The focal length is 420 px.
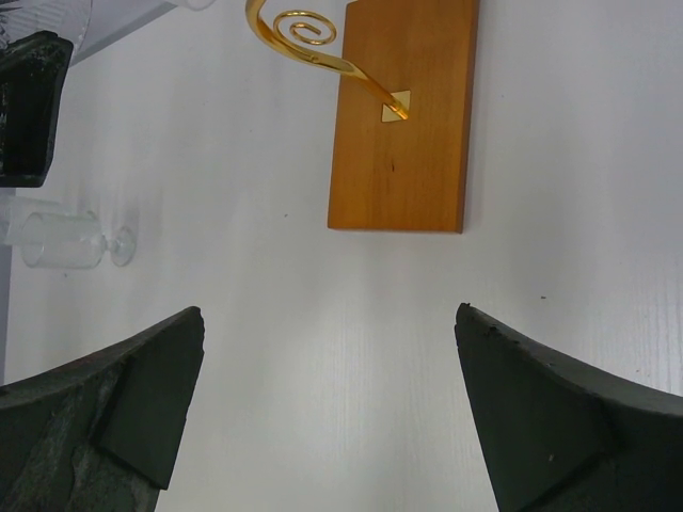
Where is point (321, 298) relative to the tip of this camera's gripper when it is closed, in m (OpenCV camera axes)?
(-0.015, 0.017, 0.256)

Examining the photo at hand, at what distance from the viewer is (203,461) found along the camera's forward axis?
1.571 feet

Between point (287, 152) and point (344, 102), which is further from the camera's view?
point (287, 152)

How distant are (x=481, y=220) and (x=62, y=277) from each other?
2.225 feet

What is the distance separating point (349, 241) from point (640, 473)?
33.8 centimetres

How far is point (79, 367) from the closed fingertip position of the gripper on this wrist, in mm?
79

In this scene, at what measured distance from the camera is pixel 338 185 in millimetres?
381

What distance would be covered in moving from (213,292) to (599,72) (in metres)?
0.421

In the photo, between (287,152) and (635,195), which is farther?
(287,152)

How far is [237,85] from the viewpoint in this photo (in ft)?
1.607

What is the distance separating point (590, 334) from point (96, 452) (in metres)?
0.299

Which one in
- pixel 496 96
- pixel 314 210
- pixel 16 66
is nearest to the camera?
pixel 16 66

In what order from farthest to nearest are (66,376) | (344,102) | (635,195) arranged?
(344,102), (635,195), (66,376)

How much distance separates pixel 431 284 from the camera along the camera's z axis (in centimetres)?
34.8

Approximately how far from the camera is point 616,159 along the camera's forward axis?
28.3 cm

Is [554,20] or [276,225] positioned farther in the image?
[276,225]

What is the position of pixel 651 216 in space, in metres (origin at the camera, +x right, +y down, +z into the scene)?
(0.203, -0.029, 0.271)

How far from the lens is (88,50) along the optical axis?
27.23 inches

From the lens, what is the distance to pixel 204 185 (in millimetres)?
510

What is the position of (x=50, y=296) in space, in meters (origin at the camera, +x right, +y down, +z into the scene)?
(-0.496, 0.062, 0.705)

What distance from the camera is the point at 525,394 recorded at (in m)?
0.095

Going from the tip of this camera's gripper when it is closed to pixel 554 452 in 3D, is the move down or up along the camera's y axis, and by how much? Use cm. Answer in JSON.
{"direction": "down", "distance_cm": 1.9}

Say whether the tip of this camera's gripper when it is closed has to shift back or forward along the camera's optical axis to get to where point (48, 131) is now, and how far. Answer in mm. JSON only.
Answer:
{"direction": "forward", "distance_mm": 83}

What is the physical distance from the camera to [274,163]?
45.0cm

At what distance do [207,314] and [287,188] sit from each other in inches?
7.07

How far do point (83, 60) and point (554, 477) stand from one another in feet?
2.839

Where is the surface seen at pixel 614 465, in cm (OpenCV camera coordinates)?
(4.3, 3.3, 6.5)
